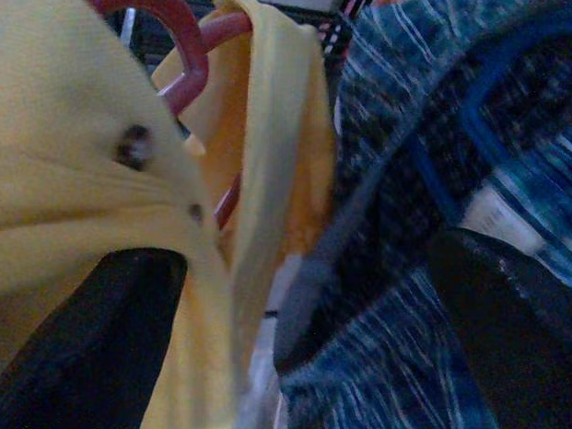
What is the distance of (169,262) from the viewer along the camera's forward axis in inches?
3.23

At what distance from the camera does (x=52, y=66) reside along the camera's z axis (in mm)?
68

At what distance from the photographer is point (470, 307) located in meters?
0.08

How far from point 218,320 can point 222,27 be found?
129mm

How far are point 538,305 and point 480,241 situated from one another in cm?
1.8

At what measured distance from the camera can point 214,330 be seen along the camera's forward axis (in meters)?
0.10

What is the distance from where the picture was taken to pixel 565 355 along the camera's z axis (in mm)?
61

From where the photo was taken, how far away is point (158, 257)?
3.24 inches

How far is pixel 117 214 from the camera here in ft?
0.26

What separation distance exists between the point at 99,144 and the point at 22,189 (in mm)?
16

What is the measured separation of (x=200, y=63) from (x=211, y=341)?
0.338 ft

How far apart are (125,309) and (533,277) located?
0.08 meters

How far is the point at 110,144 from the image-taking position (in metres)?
0.08

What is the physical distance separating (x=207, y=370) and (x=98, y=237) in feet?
0.17

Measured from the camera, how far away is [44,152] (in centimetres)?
6.9

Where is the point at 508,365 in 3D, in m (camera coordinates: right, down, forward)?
(0.042, 0.028, 0.069)

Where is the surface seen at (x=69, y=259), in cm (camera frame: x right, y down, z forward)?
(-4.6, 0.9, 7.8)

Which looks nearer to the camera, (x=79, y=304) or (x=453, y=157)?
(x=79, y=304)

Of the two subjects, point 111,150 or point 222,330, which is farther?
point 222,330

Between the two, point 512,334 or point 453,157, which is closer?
point 512,334

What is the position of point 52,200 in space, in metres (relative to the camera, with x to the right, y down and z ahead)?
(-0.045, -0.003, 0.072)

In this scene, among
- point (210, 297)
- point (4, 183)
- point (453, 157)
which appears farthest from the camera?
point (453, 157)

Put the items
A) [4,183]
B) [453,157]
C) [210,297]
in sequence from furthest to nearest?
[453,157] > [210,297] > [4,183]
